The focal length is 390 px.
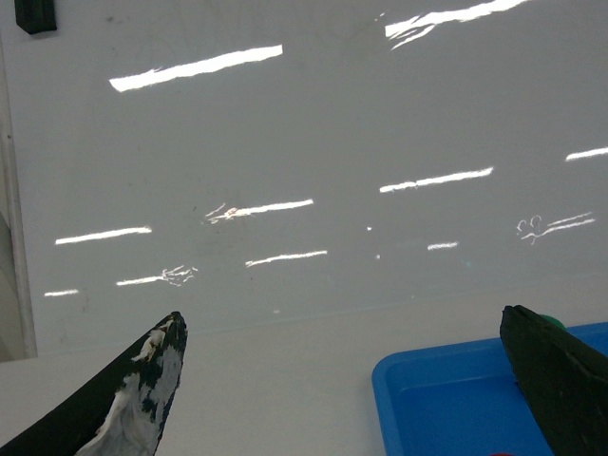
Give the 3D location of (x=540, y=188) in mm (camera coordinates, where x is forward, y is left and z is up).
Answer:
(550, -333, 65)

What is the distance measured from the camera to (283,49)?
1.950 feet

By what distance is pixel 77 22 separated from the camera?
0.628 meters

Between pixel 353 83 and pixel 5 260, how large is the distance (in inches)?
24.53

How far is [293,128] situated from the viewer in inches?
23.08

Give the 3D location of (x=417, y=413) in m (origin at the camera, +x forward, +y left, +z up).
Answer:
(0.362, -0.102, -0.174)

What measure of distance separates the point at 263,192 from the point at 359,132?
0.562 feet

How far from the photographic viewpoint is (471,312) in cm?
50.4

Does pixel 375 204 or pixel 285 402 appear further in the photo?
pixel 375 204

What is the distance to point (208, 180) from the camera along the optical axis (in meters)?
0.594

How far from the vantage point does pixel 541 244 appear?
0.546m

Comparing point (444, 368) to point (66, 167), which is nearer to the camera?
point (444, 368)

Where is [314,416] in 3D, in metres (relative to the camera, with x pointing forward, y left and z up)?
(0.389, -0.004, -0.189)

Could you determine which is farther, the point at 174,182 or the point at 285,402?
the point at 174,182

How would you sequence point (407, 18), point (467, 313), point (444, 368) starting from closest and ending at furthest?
point (444, 368), point (467, 313), point (407, 18)

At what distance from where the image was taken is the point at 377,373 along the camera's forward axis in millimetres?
381

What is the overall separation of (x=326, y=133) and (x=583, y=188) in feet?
1.255

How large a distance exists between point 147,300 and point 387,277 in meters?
0.370

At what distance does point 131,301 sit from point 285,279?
9.70 inches

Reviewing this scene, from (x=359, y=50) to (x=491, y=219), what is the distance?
12.71 inches

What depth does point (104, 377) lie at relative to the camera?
71 millimetres

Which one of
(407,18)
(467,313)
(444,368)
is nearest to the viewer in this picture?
(444,368)

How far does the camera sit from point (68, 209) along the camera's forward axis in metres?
0.612
